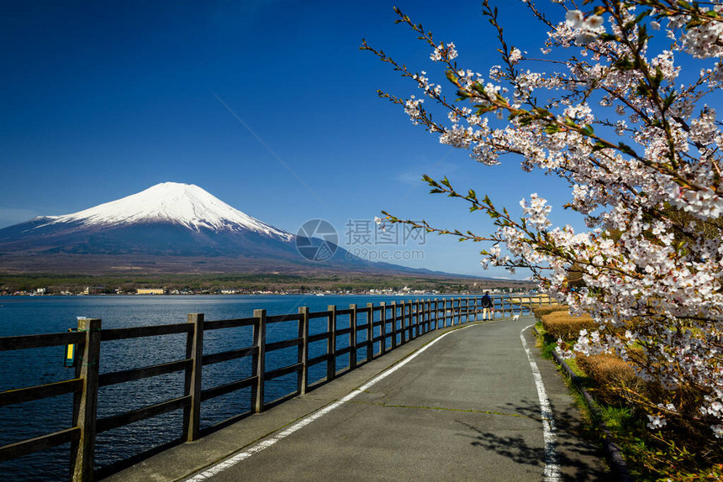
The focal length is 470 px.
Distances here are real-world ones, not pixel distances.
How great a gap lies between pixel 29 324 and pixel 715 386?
74.9m

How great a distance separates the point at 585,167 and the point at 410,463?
363cm

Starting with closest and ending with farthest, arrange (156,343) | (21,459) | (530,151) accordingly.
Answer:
(530,151), (21,459), (156,343)

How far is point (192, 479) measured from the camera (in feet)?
15.5

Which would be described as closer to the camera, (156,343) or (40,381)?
(40,381)

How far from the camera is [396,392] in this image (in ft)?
29.2

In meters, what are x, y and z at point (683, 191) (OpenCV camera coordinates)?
(1.43, -0.22, 2.08)

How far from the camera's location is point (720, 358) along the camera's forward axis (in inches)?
138

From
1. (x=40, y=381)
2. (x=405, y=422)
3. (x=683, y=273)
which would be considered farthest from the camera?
(x=40, y=381)

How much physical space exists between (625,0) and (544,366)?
1095 centimetres

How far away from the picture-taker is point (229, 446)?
5.77 metres

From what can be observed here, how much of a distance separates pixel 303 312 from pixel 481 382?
4.08 m

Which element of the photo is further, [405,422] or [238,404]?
[238,404]

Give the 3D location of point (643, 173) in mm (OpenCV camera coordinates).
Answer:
(2146, -515, 3555)

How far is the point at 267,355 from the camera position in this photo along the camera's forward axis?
29.0 metres

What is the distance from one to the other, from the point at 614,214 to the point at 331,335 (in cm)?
722

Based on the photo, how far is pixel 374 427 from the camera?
6586mm

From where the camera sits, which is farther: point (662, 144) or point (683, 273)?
point (662, 144)

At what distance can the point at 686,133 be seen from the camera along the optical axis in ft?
11.3

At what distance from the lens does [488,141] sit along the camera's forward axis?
4.91 meters

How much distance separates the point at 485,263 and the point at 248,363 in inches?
878

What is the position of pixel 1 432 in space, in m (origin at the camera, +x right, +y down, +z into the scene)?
(-9.04, 4.82, 11.73)

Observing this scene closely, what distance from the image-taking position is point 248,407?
12953mm
